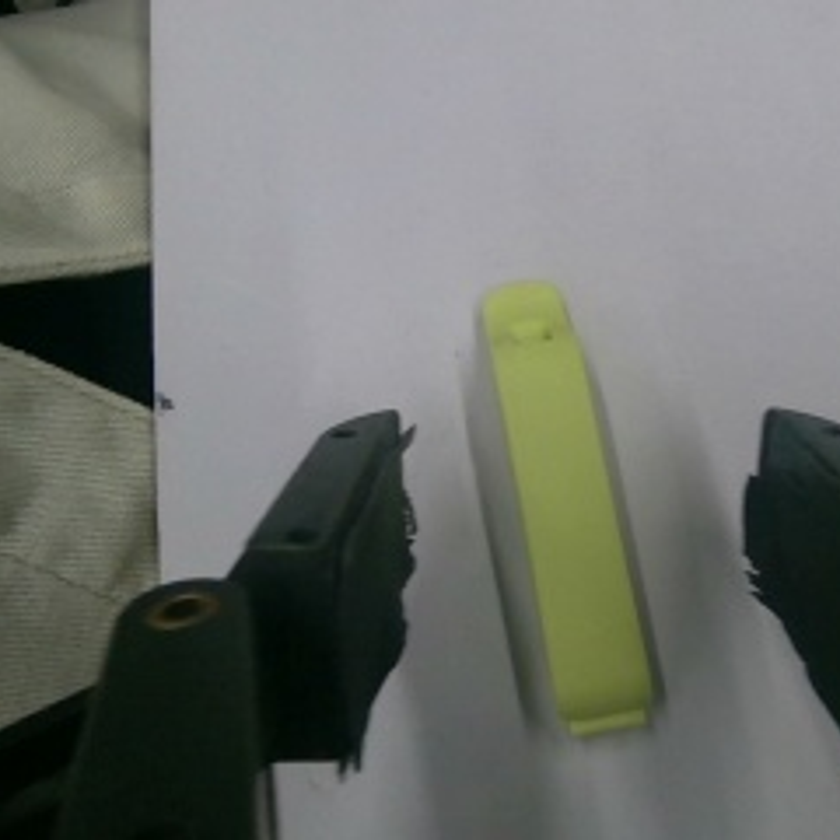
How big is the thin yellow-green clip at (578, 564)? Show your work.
Real size ≈ 6.7 cm
Edge pixels: (525, 285), (610, 729)
Size in pixels = √((610 - 525)² + (729 - 285)²) = 452 px
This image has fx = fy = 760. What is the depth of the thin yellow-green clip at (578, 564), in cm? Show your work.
Depth = focal length · real size / size in pixels = 760 · 6.7 / 452 = 11.3 cm
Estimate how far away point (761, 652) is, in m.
0.11
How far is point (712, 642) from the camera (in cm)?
11.1
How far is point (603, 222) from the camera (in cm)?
12.8
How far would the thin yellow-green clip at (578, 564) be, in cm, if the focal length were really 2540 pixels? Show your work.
Depth = focal length · real size / size in pixels = 2540 · 6.7 / 452 = 37.7 cm
